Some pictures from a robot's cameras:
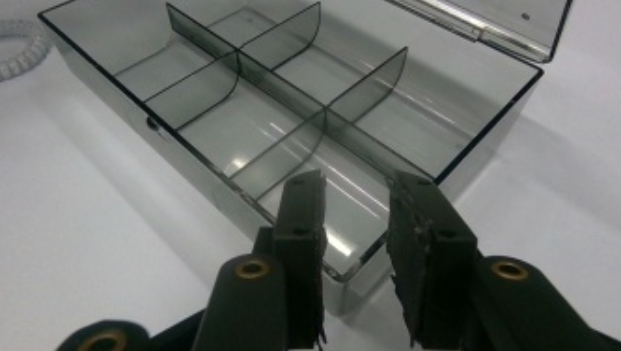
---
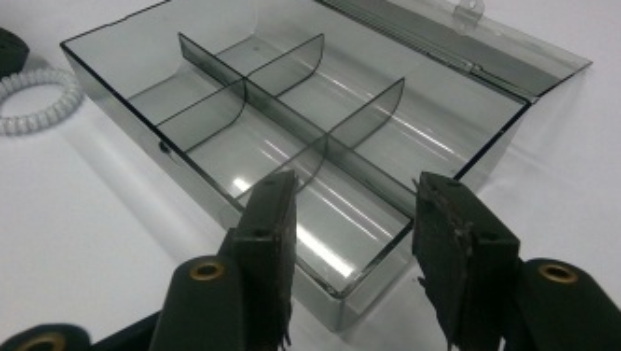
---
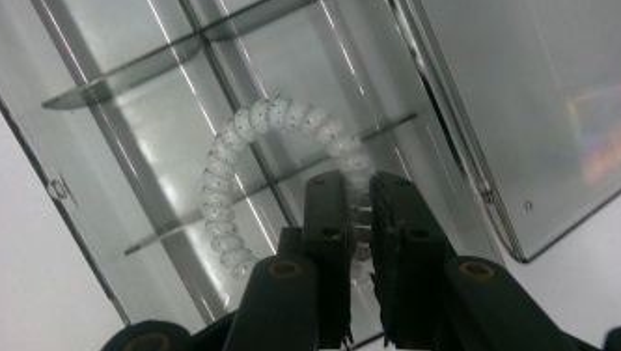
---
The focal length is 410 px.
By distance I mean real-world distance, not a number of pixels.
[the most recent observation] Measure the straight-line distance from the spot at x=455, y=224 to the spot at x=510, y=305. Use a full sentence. The distance of the spot at x=455, y=224 from the spot at x=510, y=305 is about 4.7 inches.
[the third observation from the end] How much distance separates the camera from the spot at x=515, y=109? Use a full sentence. The depth of the spot at x=515, y=109 is 6.0 inches.
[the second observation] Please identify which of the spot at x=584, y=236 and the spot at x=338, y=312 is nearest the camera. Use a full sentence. Of the spot at x=584, y=236 and the spot at x=338, y=312, the one in front from the camera's view is the spot at x=338, y=312.
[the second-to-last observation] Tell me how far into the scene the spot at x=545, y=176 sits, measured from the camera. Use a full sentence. The distance between the lens and the spot at x=545, y=176 is 8.0 inches.
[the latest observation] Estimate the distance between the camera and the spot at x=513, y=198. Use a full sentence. The camera is separated from the spot at x=513, y=198 by 7.1 inches.
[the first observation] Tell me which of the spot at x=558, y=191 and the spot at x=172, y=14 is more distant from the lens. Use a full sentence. Out of the spot at x=558, y=191 and the spot at x=172, y=14, the one further from the camera is the spot at x=172, y=14.
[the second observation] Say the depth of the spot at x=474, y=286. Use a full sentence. The spot at x=474, y=286 sits 2.8 inches from the camera.
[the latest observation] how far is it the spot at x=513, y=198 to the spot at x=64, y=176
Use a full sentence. Going straight from the spot at x=513, y=198 to the spot at x=64, y=176 covers 7.6 inches.
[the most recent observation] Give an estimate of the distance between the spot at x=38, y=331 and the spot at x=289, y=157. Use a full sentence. A string stretched from the spot at x=38, y=331 to the spot at x=289, y=157 would measure 5.3 inches.
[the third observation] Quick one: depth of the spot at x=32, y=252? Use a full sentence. The z-distance from the camera to the spot at x=32, y=252 is 6.7 inches.
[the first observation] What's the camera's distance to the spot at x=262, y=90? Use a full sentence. Looking through the camera, the spot at x=262, y=90 is about 8.1 inches away.
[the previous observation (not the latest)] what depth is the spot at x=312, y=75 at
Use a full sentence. Relative to the camera, the spot at x=312, y=75 sits at a depth of 9.7 inches.
